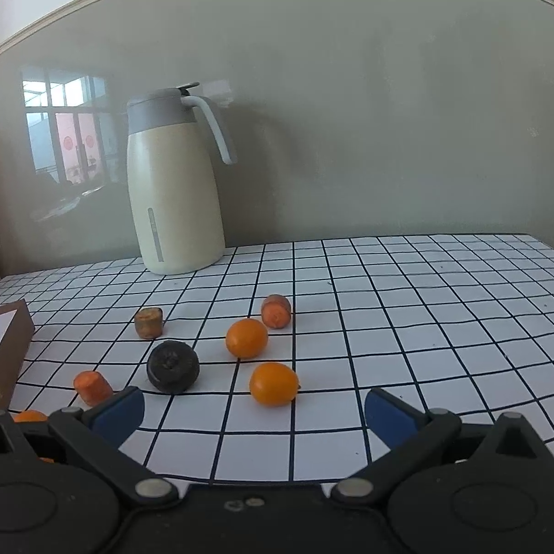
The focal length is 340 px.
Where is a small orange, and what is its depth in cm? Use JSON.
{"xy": [275, 384], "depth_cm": 22.6}
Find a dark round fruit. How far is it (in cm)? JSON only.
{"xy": [173, 365], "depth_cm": 25.5}
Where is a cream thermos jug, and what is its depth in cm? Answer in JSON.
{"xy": [173, 191], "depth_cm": 43.6}
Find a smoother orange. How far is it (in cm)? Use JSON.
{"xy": [33, 413], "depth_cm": 18.8}
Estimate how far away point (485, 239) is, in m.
0.487
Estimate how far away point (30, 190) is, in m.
0.582
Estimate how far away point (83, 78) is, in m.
0.472
